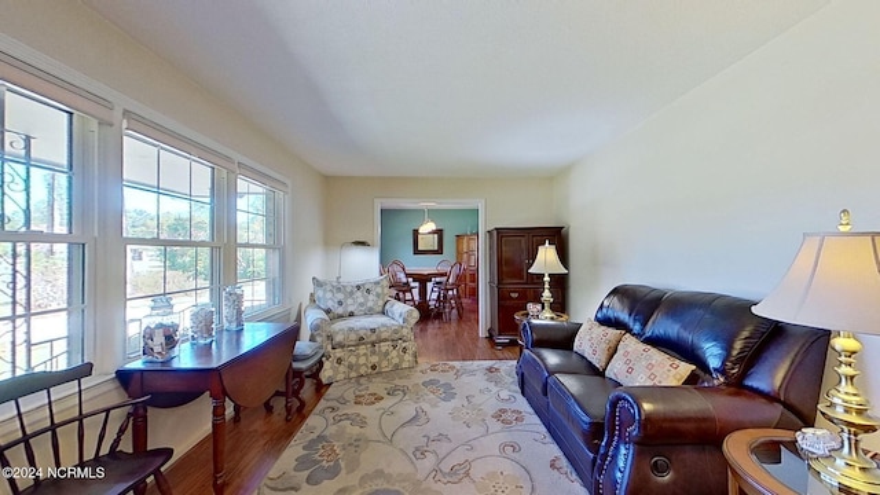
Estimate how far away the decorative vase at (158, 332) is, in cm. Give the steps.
Endpoints: (161, 295), (161, 361)
Physical size ≈ 33.2 cm
Size in the image = 361 − 295 = 66 px
Focal length ≈ 390 px
Distance from the camera = focal length × physical size ÷ size in the image = 390 × 33.2 ÷ 66 = 196.2 cm
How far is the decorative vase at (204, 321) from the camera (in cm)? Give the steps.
Endpoints: (202, 303), (202, 343)
Physical size ≈ 23.4 cm
Size in the image = 343 − 303 = 40 px
Distance from the camera = focal length × physical size ÷ size in the image = 390 × 23.4 ÷ 40 = 228.2 cm
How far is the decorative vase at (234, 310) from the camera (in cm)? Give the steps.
Endpoints: (233, 285), (233, 330)
Physical size ≈ 31.1 cm
Size in the image = 330 − 285 = 45 px
Distance from the camera = focal length × physical size ÷ size in the image = 390 × 31.1 ÷ 45 = 269.5 cm
